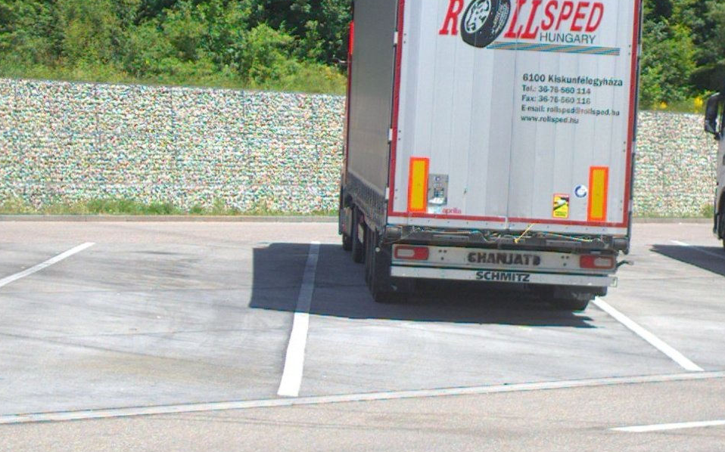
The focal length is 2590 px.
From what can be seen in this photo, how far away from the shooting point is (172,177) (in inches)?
2070

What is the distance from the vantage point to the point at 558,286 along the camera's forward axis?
2969 cm

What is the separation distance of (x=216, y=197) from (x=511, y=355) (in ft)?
99.2

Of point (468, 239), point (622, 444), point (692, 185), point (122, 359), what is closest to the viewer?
point (622, 444)

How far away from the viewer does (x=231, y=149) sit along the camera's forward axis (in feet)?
177

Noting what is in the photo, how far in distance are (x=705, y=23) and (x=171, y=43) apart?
62.9 feet

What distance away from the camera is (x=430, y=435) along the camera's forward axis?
15.9 metres

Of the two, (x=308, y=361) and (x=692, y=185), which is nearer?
(x=308, y=361)

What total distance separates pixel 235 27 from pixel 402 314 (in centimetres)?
3094

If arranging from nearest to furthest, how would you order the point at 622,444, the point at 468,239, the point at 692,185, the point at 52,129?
the point at 622,444 → the point at 468,239 → the point at 52,129 → the point at 692,185

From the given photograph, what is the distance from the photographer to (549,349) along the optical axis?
78.5 ft

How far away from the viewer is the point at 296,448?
49.7 feet

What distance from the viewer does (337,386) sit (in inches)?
779

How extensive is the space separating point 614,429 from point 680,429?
0.42 meters

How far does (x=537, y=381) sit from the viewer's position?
21.0m

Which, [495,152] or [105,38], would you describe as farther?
[105,38]

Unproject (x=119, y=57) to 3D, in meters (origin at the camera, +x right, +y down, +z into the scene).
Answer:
(-5.05, -3.48, 53.90)

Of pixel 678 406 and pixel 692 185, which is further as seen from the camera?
pixel 692 185

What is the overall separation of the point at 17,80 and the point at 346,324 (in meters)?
25.5

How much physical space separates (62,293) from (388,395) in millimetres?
9508

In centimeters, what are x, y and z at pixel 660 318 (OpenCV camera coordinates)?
(326, 101, 2838)

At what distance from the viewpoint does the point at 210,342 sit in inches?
906

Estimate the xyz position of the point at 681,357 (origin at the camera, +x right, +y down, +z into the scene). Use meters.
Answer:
(2.91, 1.20, 23.66)
